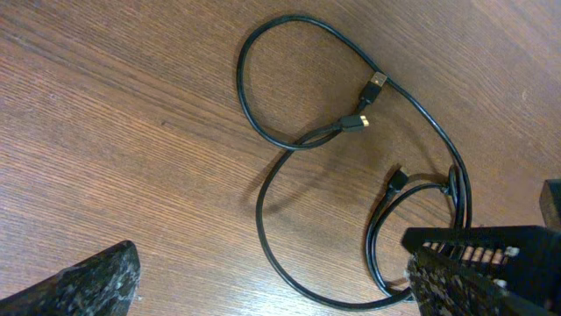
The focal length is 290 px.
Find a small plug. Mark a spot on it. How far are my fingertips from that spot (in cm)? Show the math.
Where the fingertips would meet: pixel (278, 259), depth ≈ 9.5 cm
Small plug: pixel (353, 123), depth ≈ 27.8 cm
Forward = object depth − fingertip depth = 27.8 − 9.5 = 18.3 cm
Right of the fingertips ≈ 7.2 cm
Down from the fingertips ≈ -6.8 cm
Straight-line distance = √(forward² + right² + down²) = √(18.3² + 7.2² + (-6.8)²) = 20.8 cm
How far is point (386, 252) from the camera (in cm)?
31.1
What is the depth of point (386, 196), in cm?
30.5
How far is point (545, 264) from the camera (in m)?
0.15
